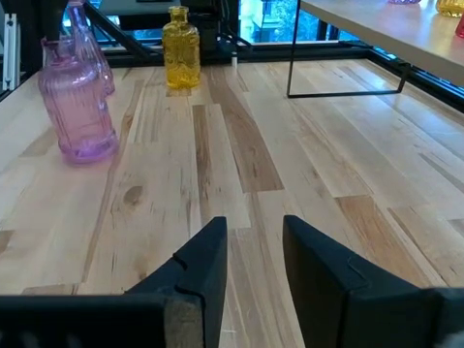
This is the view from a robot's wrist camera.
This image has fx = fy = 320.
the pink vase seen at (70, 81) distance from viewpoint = 30.8 centimeters
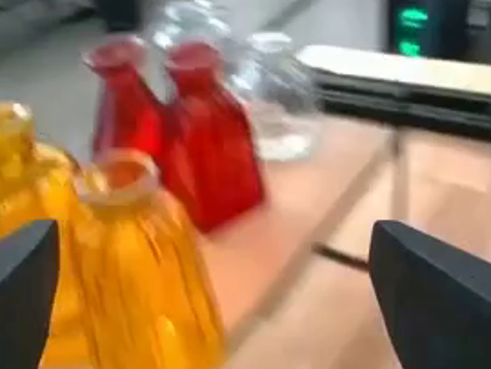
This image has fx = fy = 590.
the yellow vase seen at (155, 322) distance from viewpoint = 24.8 centimeters
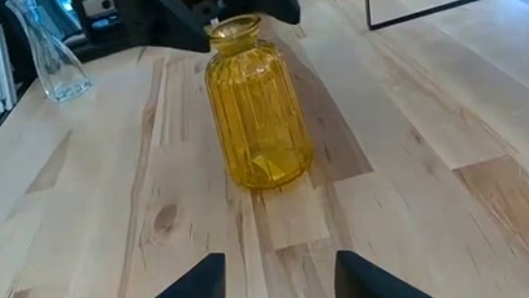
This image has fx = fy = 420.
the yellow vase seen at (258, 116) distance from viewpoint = 27.4 centimeters
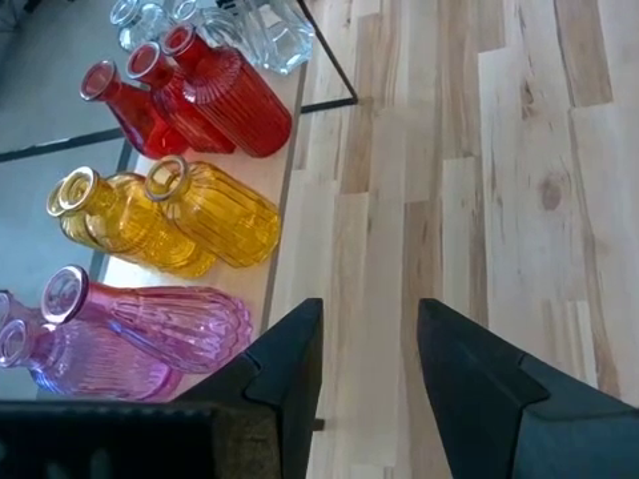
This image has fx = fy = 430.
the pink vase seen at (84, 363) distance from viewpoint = 29.0 centimeters
